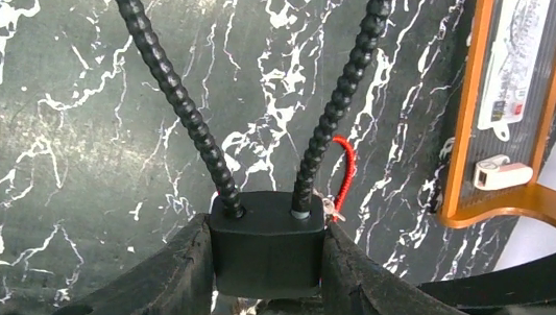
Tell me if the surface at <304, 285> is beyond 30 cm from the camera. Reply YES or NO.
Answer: NO.
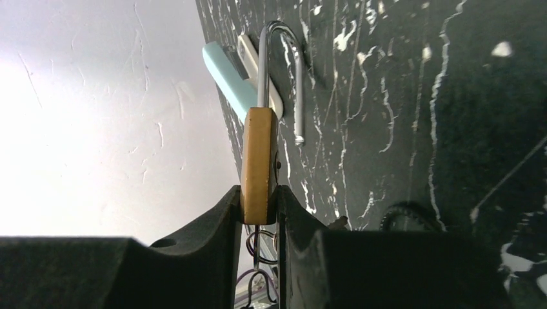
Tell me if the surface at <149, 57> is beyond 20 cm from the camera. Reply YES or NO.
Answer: YES.
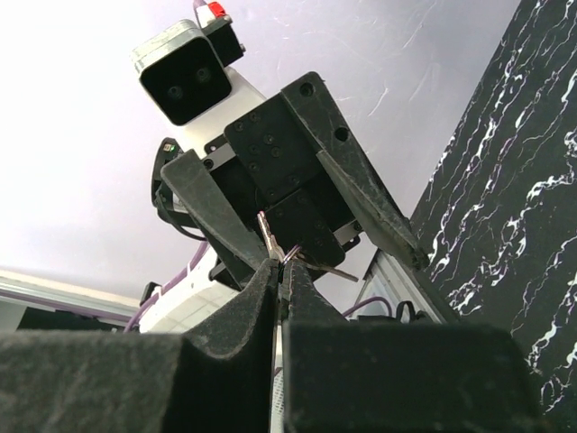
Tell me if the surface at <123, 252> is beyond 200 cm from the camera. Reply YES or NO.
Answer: NO.
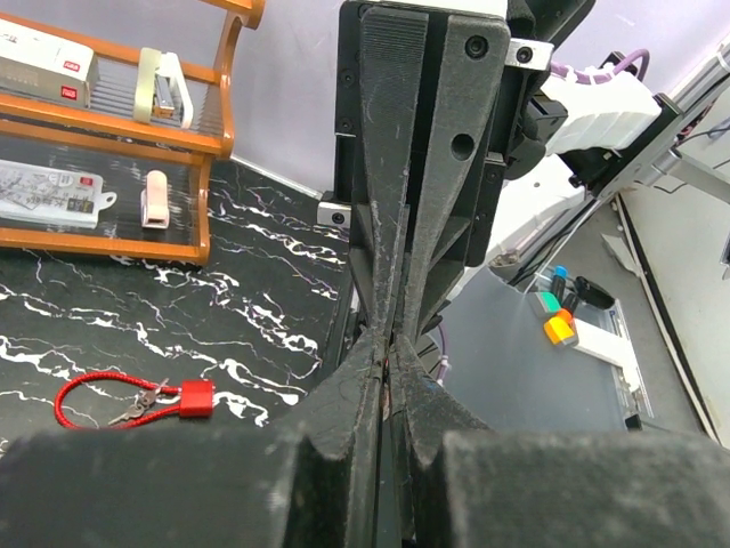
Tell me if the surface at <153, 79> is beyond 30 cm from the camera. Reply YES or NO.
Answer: YES.
